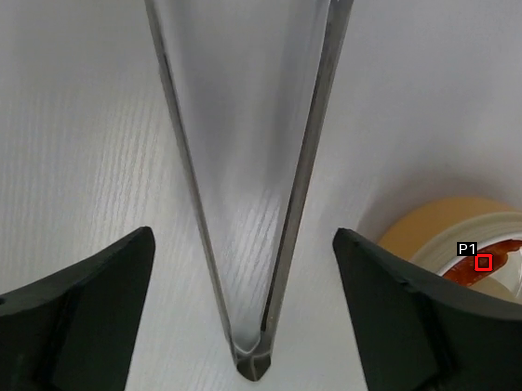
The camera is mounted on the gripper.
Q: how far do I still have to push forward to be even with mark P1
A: 1.1 centimeters
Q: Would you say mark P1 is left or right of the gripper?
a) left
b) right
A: b)
